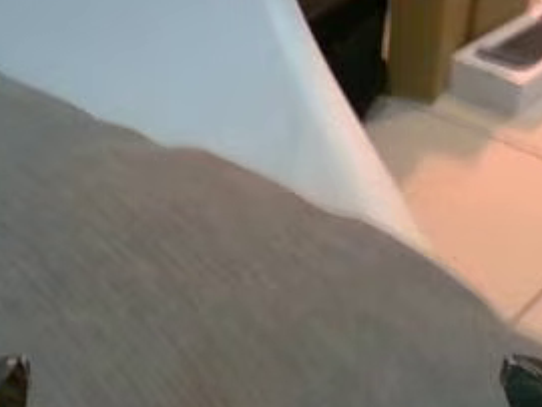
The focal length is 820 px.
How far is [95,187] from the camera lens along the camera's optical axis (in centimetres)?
23.1

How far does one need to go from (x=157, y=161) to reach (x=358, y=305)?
84mm

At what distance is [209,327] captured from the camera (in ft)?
0.63

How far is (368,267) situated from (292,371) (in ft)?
0.16

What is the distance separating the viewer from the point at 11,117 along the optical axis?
0.28 meters

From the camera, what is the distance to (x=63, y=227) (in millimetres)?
213

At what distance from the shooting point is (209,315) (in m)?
0.20

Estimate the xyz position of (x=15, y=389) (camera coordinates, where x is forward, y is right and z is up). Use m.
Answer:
(0.100, -0.033, -0.024)

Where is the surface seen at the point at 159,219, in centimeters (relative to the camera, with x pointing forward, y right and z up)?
(22.1, -3.1, -0.5)

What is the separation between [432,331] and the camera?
0.20 m

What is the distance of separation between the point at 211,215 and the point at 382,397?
0.242ft

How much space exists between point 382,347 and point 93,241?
7.8cm

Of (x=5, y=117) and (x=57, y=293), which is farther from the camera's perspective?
(x=5, y=117)

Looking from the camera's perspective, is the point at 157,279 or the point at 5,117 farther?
the point at 5,117

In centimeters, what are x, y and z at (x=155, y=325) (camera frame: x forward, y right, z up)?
(19.0, -2.7, -2.9)

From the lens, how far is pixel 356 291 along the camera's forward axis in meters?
0.21

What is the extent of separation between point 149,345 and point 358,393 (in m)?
0.05

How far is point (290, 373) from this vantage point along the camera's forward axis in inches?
7.26

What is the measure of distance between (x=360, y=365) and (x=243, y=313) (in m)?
0.03

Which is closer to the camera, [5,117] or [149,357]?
[149,357]

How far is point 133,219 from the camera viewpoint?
219 millimetres
